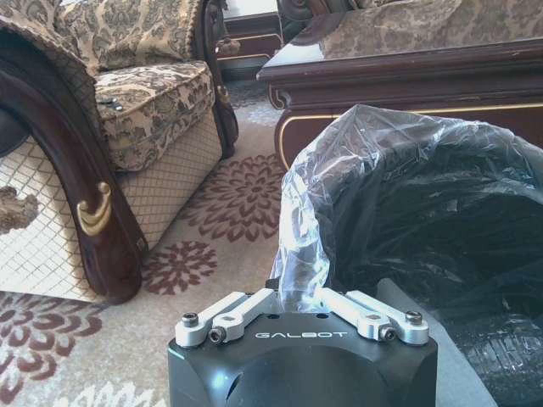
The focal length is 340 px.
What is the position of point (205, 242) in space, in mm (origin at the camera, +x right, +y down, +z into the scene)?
(-213, 107, 1050)

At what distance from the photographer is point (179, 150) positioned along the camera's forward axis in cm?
109.6

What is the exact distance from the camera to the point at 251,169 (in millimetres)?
1413

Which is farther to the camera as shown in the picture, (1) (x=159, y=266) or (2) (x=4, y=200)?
(1) (x=159, y=266)

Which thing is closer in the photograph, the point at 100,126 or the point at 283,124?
the point at 283,124

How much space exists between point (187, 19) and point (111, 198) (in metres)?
0.740

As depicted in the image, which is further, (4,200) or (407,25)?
(407,25)

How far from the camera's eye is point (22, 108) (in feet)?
1.900

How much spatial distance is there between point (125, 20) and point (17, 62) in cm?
84.6

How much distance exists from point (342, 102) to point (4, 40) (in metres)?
0.560

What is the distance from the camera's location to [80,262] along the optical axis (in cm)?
74.3

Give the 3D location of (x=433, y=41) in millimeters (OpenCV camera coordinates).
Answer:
(282, -294, 583)

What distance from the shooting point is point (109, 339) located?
0.789 m

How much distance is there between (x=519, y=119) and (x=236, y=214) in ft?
2.687

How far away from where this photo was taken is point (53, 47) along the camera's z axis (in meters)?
0.590

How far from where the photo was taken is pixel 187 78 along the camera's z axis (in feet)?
3.356

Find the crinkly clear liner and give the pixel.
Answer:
(382, 161)

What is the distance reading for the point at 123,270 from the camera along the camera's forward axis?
2.745ft
